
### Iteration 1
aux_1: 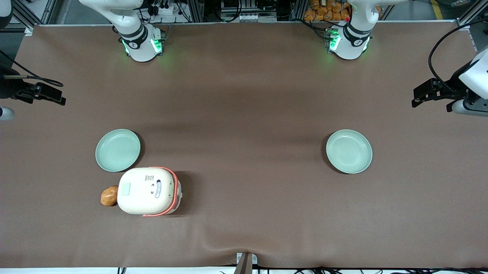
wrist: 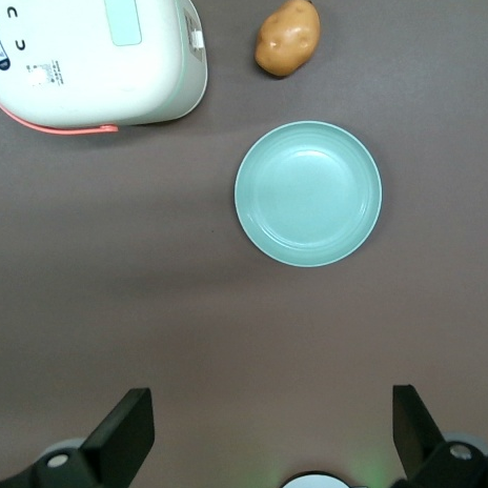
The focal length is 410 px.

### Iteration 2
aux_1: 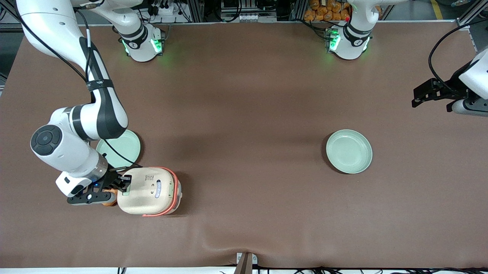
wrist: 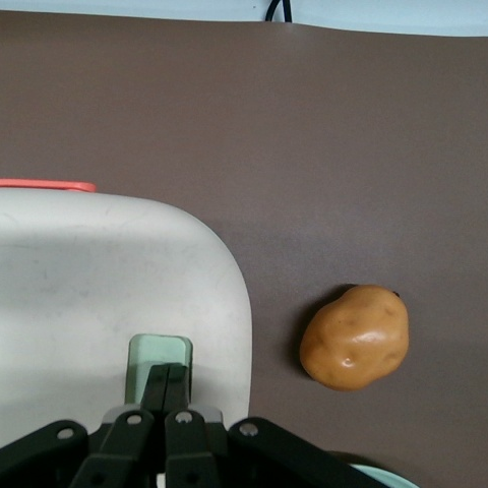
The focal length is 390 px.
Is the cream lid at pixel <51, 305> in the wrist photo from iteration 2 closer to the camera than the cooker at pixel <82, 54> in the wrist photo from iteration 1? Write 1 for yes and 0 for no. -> 1
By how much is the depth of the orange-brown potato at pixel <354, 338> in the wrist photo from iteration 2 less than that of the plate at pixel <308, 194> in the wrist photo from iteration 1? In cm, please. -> 27.7 centimeters.
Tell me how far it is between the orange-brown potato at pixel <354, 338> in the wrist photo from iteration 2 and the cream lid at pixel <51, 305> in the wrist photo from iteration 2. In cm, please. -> 21.9 centimeters.
